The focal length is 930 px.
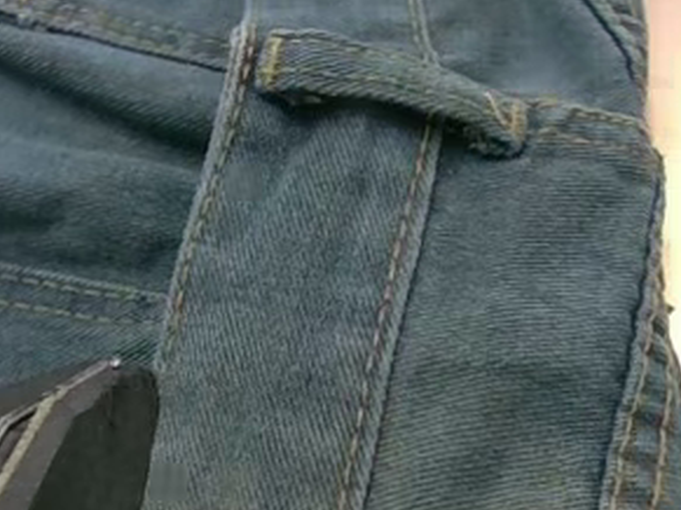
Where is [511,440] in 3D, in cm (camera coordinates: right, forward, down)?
(2.9, 15.4, 3.2)

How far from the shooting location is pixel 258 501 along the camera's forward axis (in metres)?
0.149

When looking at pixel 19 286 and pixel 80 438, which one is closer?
pixel 80 438

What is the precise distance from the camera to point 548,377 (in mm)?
158

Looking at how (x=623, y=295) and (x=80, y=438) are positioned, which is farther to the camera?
(x=623, y=295)

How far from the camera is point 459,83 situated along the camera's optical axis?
7.21 inches

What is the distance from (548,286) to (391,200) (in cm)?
3.4

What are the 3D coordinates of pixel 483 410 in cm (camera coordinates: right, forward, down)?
(2.4, 15.5, 2.7)

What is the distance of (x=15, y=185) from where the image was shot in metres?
0.181

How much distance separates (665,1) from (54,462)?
22.0cm

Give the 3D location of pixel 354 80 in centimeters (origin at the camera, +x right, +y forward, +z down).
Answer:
(0.3, 18.3, -3.3)

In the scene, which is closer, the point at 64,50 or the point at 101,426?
the point at 101,426

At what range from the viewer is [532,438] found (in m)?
0.154

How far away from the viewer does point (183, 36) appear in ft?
0.680

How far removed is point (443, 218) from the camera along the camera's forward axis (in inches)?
6.87

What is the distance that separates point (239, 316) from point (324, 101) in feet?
0.156

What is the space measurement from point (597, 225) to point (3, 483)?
5.16 inches

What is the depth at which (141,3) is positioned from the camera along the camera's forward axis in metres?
0.213

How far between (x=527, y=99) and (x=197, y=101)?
0.218ft

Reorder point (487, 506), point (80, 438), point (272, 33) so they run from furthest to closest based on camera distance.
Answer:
point (272, 33), point (487, 506), point (80, 438)

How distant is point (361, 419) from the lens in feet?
0.508

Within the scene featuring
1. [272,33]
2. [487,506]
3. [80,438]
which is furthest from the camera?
[272,33]

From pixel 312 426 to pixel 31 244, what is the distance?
6.5 cm
